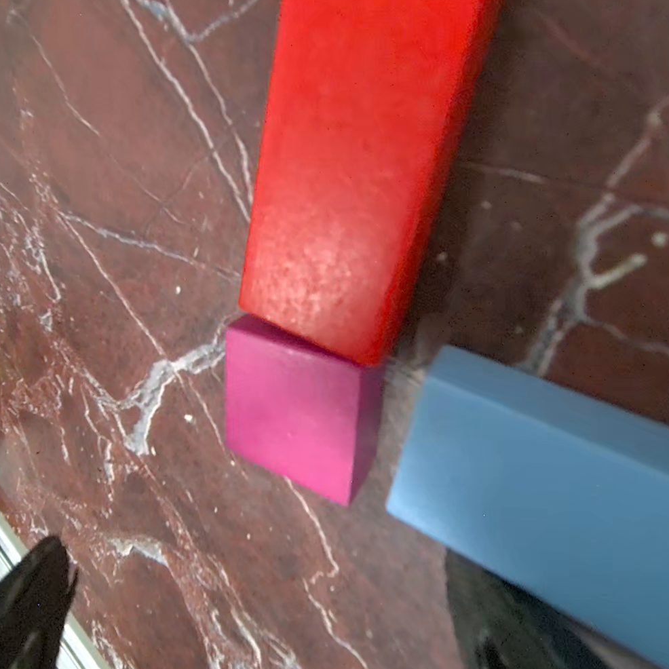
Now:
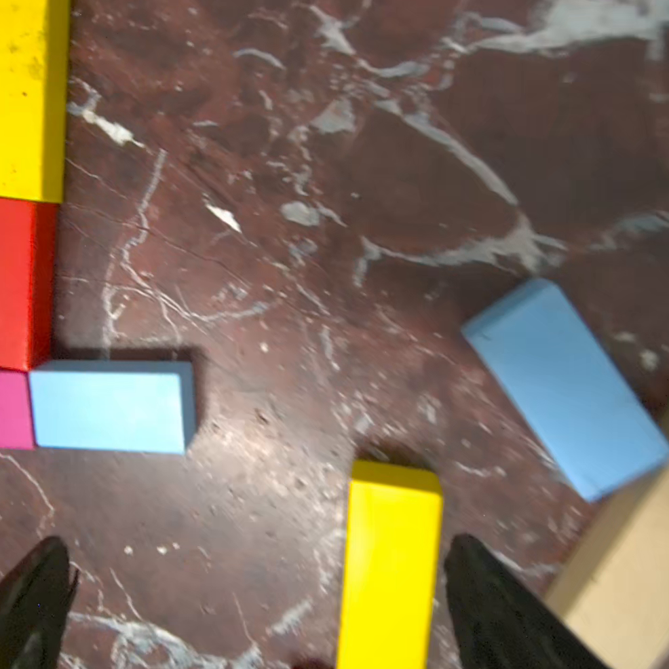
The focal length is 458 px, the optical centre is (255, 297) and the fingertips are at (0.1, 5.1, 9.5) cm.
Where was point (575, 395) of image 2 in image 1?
out of view
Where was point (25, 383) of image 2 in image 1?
[358, 388]
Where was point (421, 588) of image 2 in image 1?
out of view
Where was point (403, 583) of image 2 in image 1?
out of view
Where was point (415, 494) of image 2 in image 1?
out of view
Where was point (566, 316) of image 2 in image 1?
out of view
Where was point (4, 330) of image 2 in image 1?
[333, 268]
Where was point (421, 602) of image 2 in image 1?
out of view
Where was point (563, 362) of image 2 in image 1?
out of view
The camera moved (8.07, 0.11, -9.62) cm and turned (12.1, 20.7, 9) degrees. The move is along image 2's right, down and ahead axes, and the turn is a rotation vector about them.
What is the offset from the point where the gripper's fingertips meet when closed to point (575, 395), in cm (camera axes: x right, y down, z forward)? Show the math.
In image 1: out of view, so can't triangulate
Depth ≈ 14.0 cm
Right of the camera ≈ 9.8 cm
Down from the camera ≈ 2.8 cm
Offset = (right, down, depth) − fingertips = (9.8, 2.8, 14.0) − (0.1, 5.1, 9.5) = (9.7, -2.3, 4.5) cm
Would closing now pinch that exact spot? no
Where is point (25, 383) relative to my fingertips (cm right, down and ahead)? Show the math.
In image 1: (358, 388)
Lens distortion: small
With the camera's turn undone = (358, 388) rotated by (-12.1, -20.7, -9) degrees = (213, 487)
Shift in x = 213 − 25 = 188 px
Pixels from centre = 213 − 255 = -42 px
Depth = (focal length × move right − pixels from centre × move ahead) ÷ shift = (458 × 8.07 − (-42) × (-9.62)) ÷ 188 = (3696.06 − 404.04) ÷ 188 = 3292.02 ÷ 188 = 17.5 cm
Right of the camera ≈ -8.8 cm
Down from the camera ≈ 3.1 cm
Offset = (right, down, depth) − fingertips = (-8.8, 3.1, 17.5) − (0.1, 5.1, 9.5) = (-8.9, -2.0, 8.0) cm
Would closing now pinch that exact spot? no
